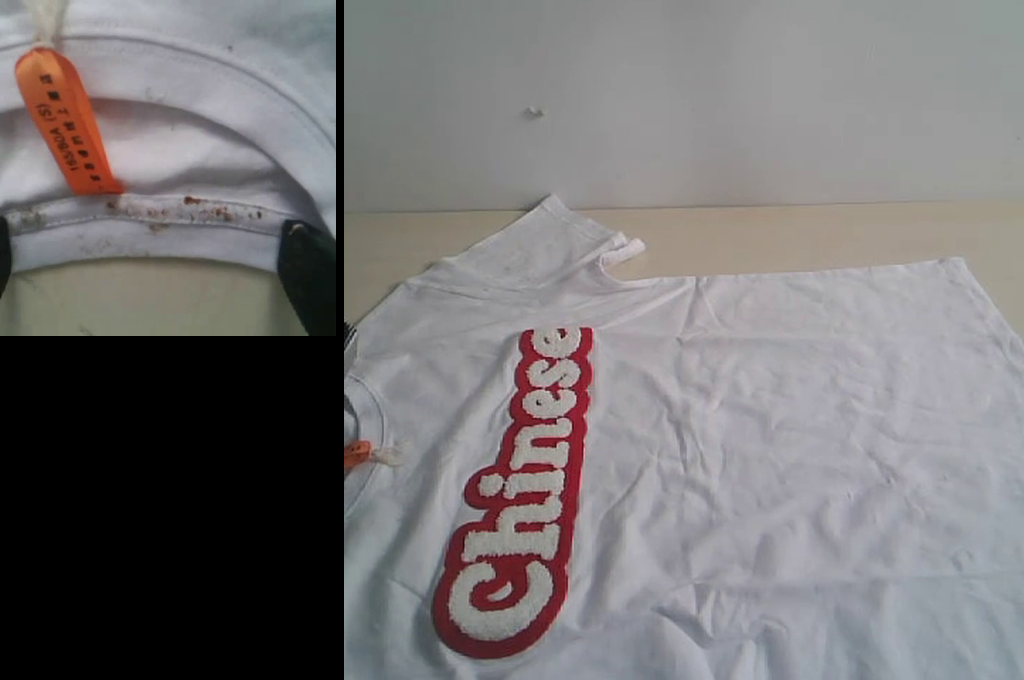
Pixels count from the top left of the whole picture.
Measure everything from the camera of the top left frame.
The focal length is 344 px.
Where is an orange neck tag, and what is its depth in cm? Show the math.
Position in the image: (68, 133)
Edge pixels: (43, 136), (92, 114)
Size in pixels = sqrt((92 - 43)^2 + (136 - 114)^2) = 54 px
Physical size ≈ 1.4 cm
Distance from the camera = focal length * physical size / size in pixels = 344 * 1.4 / 54 = 8.9 cm
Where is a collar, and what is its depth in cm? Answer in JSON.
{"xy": [200, 238], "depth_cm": 12.0}
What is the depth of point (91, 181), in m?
0.10
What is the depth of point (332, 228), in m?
0.11
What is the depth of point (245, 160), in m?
0.11
